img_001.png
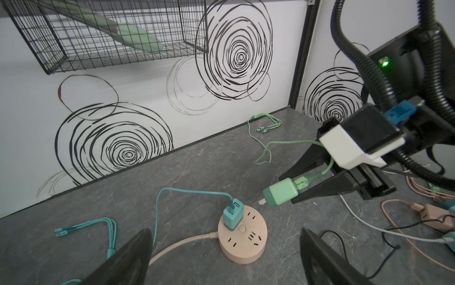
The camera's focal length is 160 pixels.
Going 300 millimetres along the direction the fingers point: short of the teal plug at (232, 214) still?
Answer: No.
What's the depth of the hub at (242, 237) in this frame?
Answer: 312 millimetres.
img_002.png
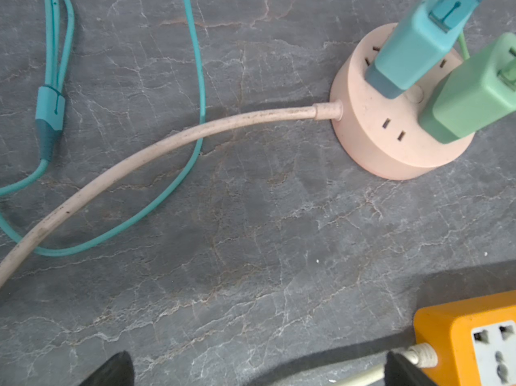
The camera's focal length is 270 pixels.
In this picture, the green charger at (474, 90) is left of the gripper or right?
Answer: Right.
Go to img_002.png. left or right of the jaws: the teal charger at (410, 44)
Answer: Right.
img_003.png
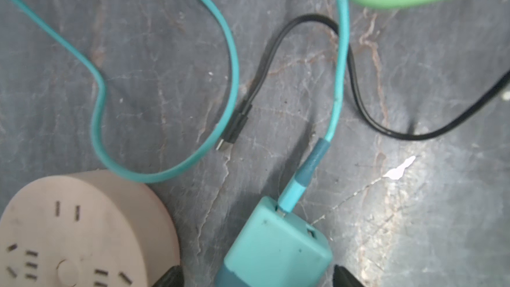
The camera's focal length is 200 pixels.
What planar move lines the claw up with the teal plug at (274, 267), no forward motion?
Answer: Right 8 millimetres, up 10 millimetres.
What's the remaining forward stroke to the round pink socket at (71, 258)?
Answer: 11 millimetres.
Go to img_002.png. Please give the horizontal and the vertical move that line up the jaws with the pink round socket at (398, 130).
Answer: Right 94 millimetres, up 51 millimetres.
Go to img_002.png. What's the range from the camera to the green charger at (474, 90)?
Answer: 144 millimetres.
